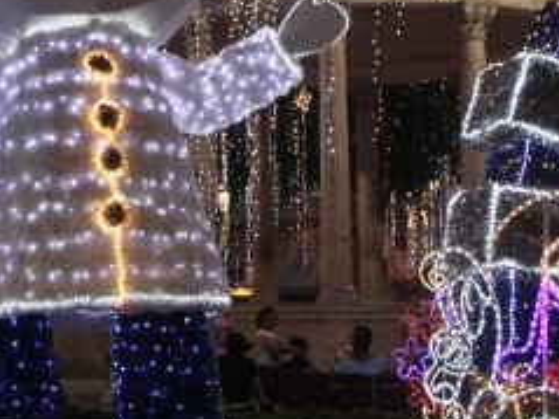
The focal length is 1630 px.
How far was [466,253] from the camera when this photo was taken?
7.30 metres

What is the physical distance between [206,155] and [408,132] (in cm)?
1544

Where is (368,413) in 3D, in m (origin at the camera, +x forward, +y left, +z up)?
(12.96, -0.68, -1.58)

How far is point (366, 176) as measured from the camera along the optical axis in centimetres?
2247

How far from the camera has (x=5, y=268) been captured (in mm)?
6562

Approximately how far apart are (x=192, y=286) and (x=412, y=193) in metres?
28.9

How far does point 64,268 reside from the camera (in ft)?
21.3

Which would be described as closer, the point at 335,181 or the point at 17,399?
the point at 17,399

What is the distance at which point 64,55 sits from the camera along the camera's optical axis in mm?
6841

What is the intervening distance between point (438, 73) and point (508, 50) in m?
1.50

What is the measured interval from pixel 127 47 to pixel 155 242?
0.90 metres

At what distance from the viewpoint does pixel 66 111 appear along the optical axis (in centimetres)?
674

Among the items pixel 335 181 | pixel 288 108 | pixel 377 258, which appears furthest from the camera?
pixel 288 108

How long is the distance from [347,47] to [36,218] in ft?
48.6

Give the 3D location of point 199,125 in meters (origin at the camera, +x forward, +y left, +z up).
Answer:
(7.41, 0.36, 0.38)

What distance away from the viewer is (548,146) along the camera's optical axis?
721cm

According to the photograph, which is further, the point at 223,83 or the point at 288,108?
the point at 288,108

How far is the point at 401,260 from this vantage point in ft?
103

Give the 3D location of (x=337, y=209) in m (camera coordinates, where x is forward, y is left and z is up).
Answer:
(18.95, -0.66, 0.00)

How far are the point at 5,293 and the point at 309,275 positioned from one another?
2269 centimetres

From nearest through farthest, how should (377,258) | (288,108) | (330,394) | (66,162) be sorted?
(66,162) → (330,394) → (377,258) → (288,108)

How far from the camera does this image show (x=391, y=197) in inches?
1393

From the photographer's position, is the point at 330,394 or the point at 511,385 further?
the point at 330,394
